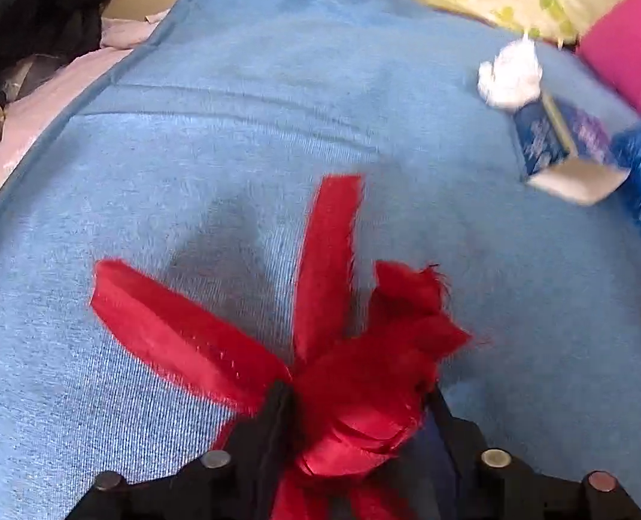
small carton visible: Yes
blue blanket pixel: 231,124
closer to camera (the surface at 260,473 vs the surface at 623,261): The surface at 260,473
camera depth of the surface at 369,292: 6.2 in
